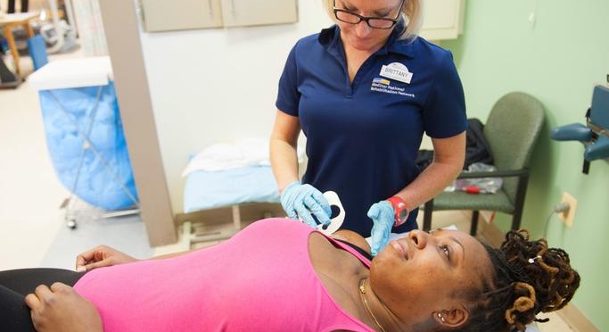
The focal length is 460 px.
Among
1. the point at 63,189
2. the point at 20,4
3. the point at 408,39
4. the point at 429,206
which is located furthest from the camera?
the point at 20,4

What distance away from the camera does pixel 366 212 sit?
1.41 m

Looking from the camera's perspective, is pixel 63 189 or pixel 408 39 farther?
pixel 63 189

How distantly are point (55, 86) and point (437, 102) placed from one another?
83.6 inches

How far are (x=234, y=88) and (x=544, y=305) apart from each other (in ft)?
6.97

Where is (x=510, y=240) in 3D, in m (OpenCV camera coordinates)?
(0.54, 0.19, 1.17)

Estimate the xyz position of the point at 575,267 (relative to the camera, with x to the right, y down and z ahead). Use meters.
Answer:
(1.21, 0.45, 2.02)

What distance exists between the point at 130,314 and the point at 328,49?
2.78 feet

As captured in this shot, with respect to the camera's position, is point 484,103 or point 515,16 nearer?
point 515,16

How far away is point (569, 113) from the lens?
1978 millimetres

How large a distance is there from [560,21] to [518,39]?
0.33m

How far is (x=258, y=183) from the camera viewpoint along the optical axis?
101 inches

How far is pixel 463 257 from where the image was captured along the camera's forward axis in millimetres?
1069

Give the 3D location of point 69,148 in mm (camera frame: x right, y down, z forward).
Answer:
(-1385, -103, 2753)

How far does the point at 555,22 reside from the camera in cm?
199

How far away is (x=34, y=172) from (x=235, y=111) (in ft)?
6.54

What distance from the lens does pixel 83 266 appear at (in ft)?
3.93

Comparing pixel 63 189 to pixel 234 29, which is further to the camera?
pixel 63 189

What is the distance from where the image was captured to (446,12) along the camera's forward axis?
2.67m

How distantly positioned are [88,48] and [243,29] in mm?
1527

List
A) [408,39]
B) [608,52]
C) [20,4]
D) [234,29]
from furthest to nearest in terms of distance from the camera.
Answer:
[20,4] > [234,29] > [608,52] > [408,39]

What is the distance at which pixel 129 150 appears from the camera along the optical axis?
253cm

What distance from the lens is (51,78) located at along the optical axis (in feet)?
8.17
